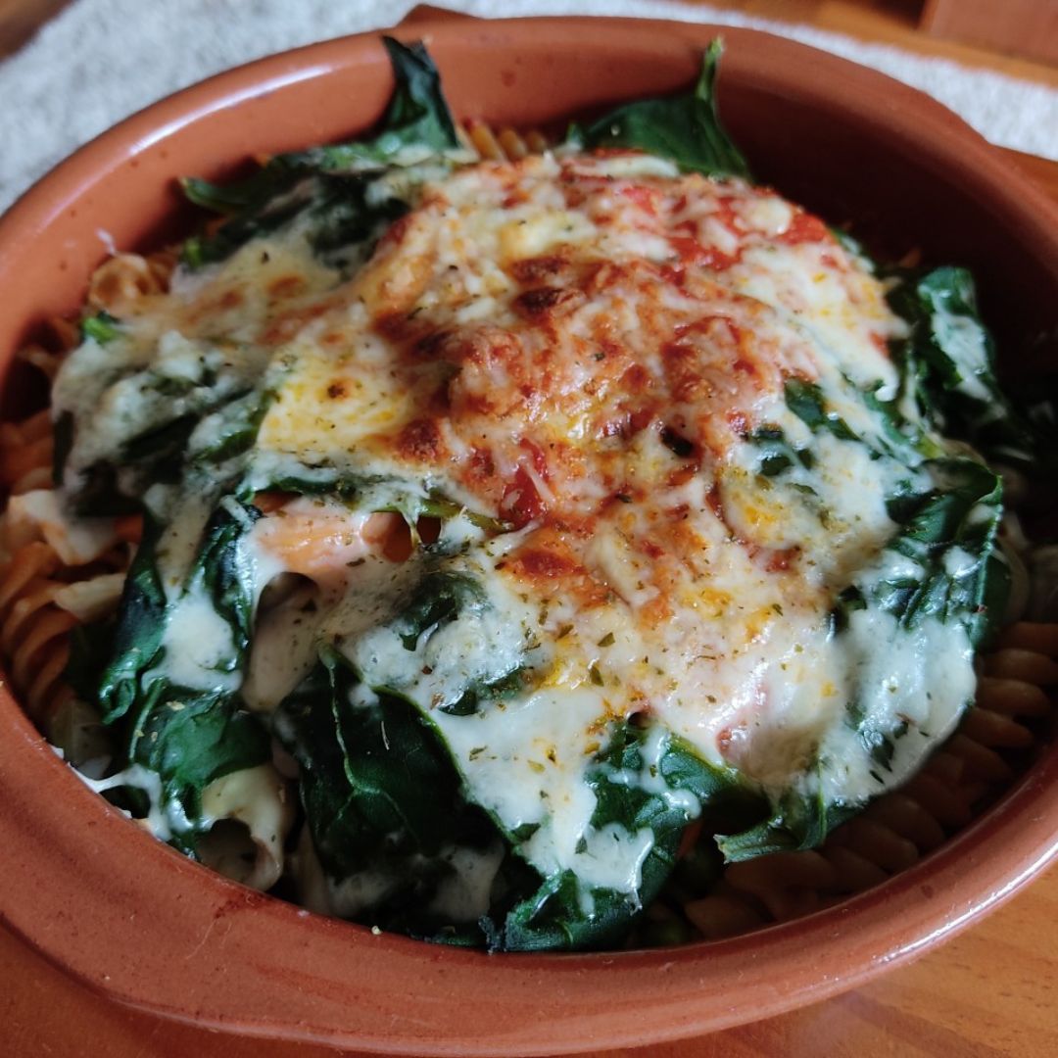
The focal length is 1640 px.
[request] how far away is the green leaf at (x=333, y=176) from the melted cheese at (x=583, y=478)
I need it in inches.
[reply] 3.0 inches
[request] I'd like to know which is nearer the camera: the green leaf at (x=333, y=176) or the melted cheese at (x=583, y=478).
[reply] The melted cheese
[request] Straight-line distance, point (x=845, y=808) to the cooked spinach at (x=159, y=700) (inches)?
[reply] 3.6 inches
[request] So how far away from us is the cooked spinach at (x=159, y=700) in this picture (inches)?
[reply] 8.6 inches
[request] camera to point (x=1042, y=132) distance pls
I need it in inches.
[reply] 13.4 inches
